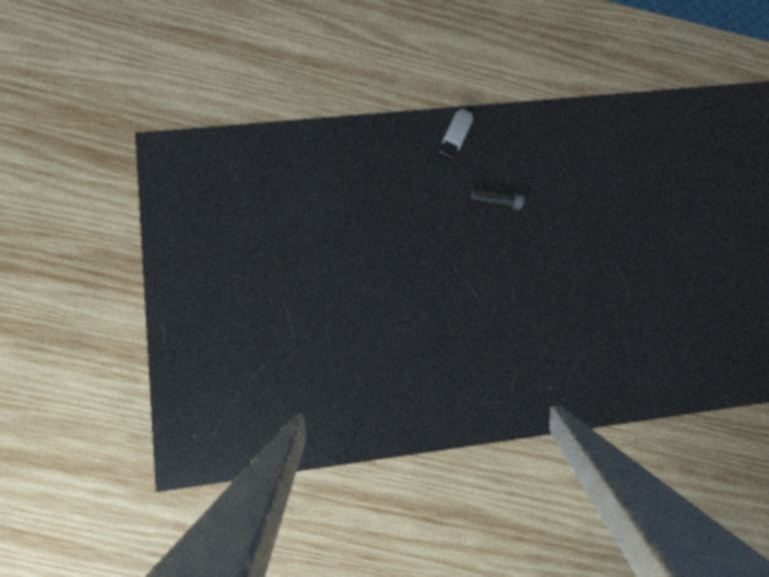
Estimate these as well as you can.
Q: Which ways, and how much each, should the gripper shift so its fingertips land on the plug? Answer in a sentence.
A: The fingertips will meet the plug after a gripper-frame move of 4.4 cm to the right, 10.2 cm up and 27.8 cm forward.
Q: How much lateral travel brings the tool tip in line with the bolt? Answer in a sentence.
A: Seen from the wrist camera, the bolt is offset from the fingertips by 7.9 cm to the right.
Q: left/right distance from the fingertips to pixel (550, 135)
Answer in a sentence.
A: The side offset from the fingertips to pixel (550, 135) works out to 12.9 cm to the right.
Q: Break down the path from the hand to pixel (72, 541) into its three gripper-frame parts. Answer in a sentence.
A: In the tool frame, pixel (72, 541) is offset from the fingertips by 23.9 cm to the left, 18.5 cm down and 14.4 cm forward.
Q: What is the distance between the camera and the bolt? Answer in a sentence.
A: The bolt has a depth from the camera of 38.3 cm.
